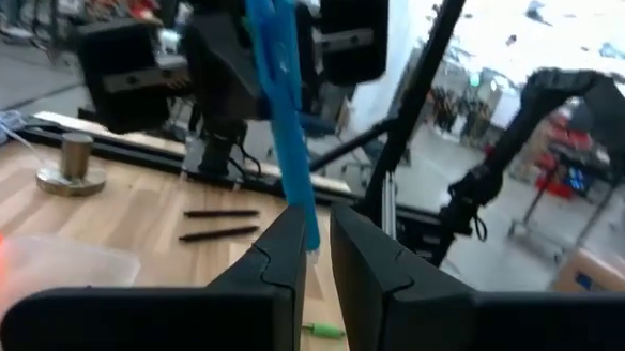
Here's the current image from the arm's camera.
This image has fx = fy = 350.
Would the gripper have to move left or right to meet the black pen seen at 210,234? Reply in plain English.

Left, I think.

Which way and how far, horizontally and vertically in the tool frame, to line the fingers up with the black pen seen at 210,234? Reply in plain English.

You'd move 13.3 cm left and 23.0 cm down.

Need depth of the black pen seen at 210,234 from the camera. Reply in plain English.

52.9 cm.

